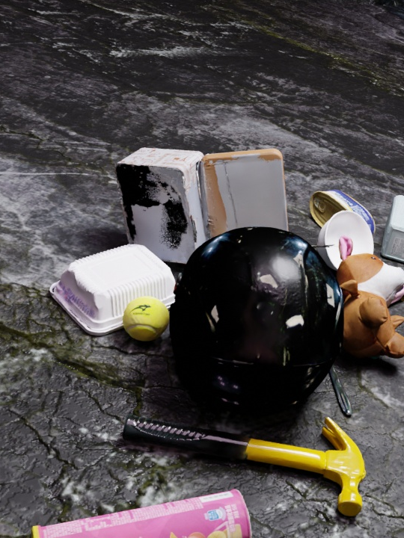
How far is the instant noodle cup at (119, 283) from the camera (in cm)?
105.0
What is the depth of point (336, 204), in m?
1.326
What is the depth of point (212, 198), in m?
1.070
